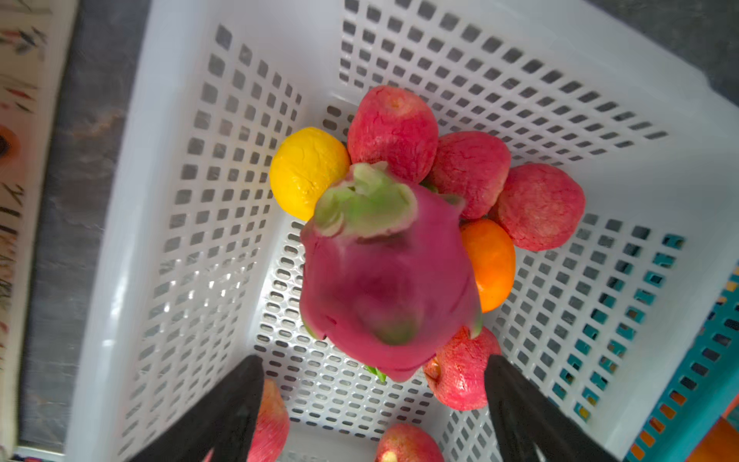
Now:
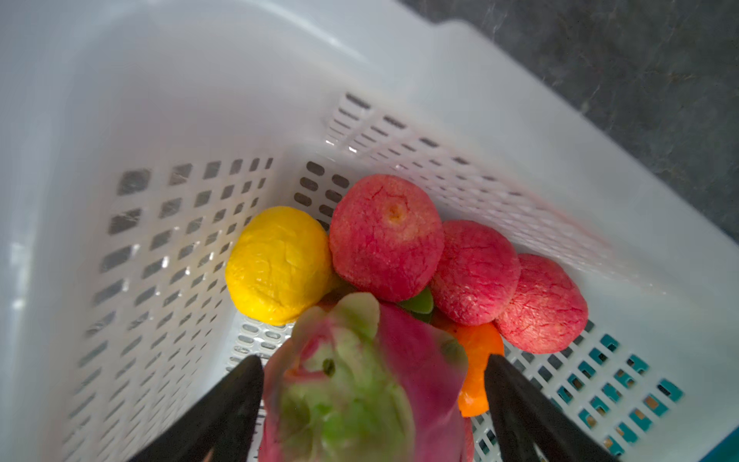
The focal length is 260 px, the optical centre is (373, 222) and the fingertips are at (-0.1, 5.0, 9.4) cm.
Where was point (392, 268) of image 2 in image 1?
[396, 137]
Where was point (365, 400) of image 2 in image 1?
[377, 187]
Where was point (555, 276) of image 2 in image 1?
[548, 169]
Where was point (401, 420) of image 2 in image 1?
[406, 199]
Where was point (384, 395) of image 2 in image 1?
[392, 188]
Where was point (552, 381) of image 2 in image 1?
[570, 281]
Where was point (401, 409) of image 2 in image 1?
[406, 193]
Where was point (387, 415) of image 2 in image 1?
[395, 193]
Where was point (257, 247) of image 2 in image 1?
[294, 148]
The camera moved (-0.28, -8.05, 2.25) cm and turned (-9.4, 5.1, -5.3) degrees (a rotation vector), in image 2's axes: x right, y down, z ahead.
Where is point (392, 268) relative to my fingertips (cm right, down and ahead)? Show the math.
Same point in image 1: (396, 137)
Lens distortion: small
Corrected for the turn = (396, 137) rotated by (9.4, -5.1, 5.3) degrees = (384, 89)
Disparity in y = 89 - 268 = -179 px
Pixels from centre = 89 - 222 = -133 px
Depth = (focal length * move down - pixels from centre * move ahead) / disparity = (260 * (-8.05) - (-133) * 2.25) / (-179) = (-2093 - (-299.25)) / (-179) = -1793.75 / (-179) = 10.0 cm
Right of the camera ~ 0.8 cm
Down from the camera ~ 1.6 cm
Offset = (right, down, depth) - fingertips = (0.8, 1.6, 10.0) - (-0.1, 5.0, 9.4) = (0.9, -3.4, 0.6) cm
Between the fingers? no
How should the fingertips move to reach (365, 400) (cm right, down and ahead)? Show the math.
Same point in image 1: (377, 187)
Lens distortion: small
Corrected for the turn = (377, 187) rotated by (9.4, -5.1, 5.3) degrees = (359, 142)
Disparity in y = 142 - 400 = -258 px
Pixels from centre = 142 - 222 = -80 px
Depth = (focal length * move down - pixels from centre * move ahead) / disparity = (260 * (-8.05) - (-80) * 2.25) / (-258) = (-2093 - (-180)) / (-258) = -1913 / (-258) = 7.4 cm
Right of the camera ~ -0.2 cm
Down from the camera ~ 4.8 cm
Offset = (right, down, depth) - fingertips = (-0.2, 4.8, 7.4) - (-0.1, 5.0, 9.4) = (-0.1, -0.2, -2.0) cm
Between the fingers? maybe
